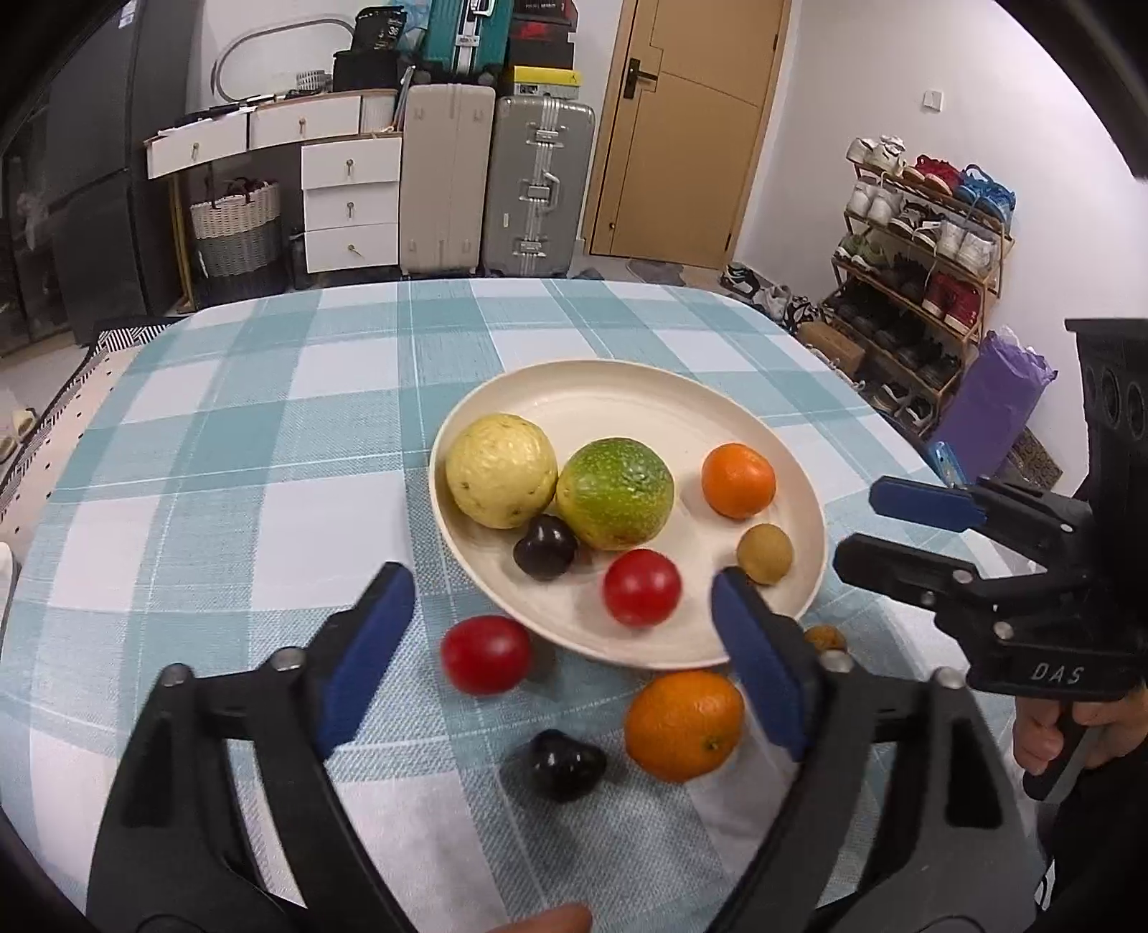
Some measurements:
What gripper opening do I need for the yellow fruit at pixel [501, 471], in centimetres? ~4.6 cm
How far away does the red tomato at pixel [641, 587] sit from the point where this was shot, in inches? ~6.0 in
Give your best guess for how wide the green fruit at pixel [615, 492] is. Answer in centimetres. ~4.7 cm
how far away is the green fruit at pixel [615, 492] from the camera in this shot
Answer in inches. ~6.4 in
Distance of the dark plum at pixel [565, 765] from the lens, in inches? ~4.2 in
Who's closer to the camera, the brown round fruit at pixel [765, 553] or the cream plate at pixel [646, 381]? the brown round fruit
